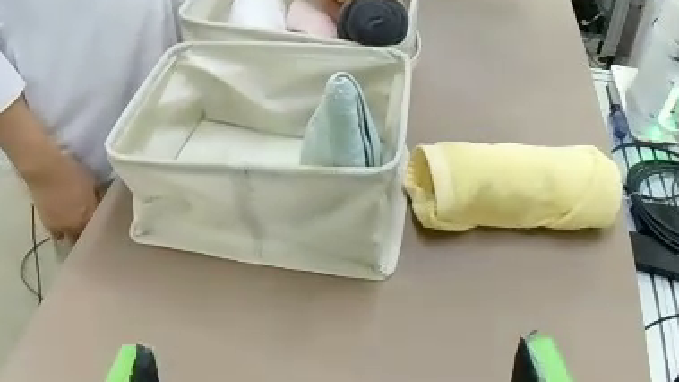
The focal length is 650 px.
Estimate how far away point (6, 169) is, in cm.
208.0
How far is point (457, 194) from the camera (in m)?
0.643
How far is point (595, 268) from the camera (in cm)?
64.5
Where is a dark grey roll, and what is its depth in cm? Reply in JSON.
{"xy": [377, 20], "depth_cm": 75.0}
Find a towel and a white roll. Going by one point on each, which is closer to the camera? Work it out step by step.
Towel: pixel (463, 187), depth ≈ 64.3 cm
White roll: pixel (253, 8), depth ≈ 88.4 cm
Compare the depths: 64.3 < 88.4
Answer: towel
